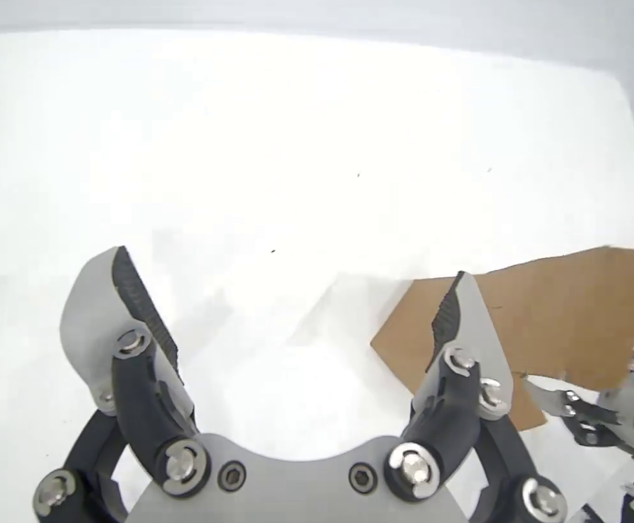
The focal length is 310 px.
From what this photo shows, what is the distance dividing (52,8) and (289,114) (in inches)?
7.40

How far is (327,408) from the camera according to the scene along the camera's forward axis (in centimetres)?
25.3

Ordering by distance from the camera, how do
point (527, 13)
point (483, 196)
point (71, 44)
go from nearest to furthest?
point (71, 44) < point (483, 196) < point (527, 13)

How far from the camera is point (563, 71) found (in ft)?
1.435

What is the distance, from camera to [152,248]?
208 mm

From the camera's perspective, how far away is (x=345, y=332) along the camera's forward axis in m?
0.265

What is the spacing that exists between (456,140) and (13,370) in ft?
1.402

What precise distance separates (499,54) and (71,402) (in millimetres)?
555

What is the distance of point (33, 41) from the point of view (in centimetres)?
18.6

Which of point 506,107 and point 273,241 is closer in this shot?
point 273,241

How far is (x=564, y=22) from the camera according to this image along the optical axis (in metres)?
0.455

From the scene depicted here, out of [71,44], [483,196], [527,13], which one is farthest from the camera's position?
[527,13]

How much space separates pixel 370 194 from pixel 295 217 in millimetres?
79

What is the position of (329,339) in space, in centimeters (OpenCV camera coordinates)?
(1.1, 6.5, 25.9)

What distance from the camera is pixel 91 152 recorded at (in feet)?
0.647

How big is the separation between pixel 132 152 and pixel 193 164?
0.138 ft

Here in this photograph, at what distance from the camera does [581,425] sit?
24.4 cm

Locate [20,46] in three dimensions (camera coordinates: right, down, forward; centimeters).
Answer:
(-20.3, -14.8, 18.2)

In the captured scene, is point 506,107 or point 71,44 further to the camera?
point 506,107

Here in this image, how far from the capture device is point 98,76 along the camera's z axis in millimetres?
202

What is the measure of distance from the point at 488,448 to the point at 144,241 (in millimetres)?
218

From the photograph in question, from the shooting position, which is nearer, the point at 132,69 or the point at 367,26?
the point at 132,69

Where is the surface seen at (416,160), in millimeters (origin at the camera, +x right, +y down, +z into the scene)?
(99, -101, 313)
